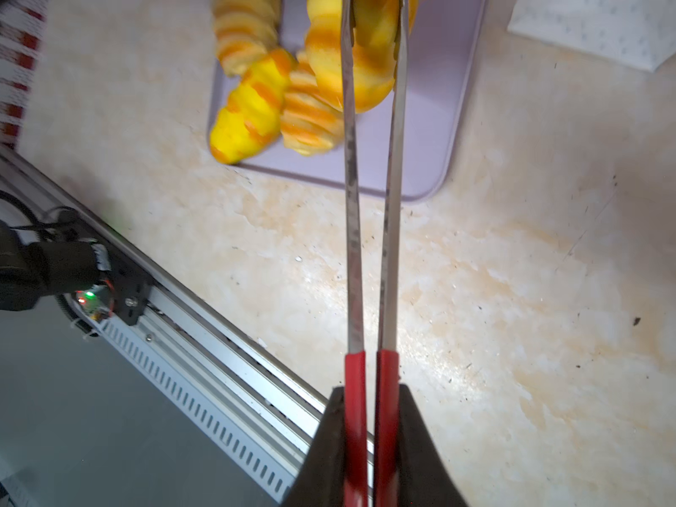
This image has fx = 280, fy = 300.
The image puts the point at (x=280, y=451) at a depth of 32.8 cm.
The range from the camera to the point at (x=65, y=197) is 46.8 cm.
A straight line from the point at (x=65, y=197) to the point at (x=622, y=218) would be 67.4 cm long.
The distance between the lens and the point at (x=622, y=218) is 18.9 cm.
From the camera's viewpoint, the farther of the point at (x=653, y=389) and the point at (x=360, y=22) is the point at (x=653, y=389).
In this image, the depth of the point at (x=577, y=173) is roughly 19.9 cm.
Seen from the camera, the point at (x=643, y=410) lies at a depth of 19.0 cm.
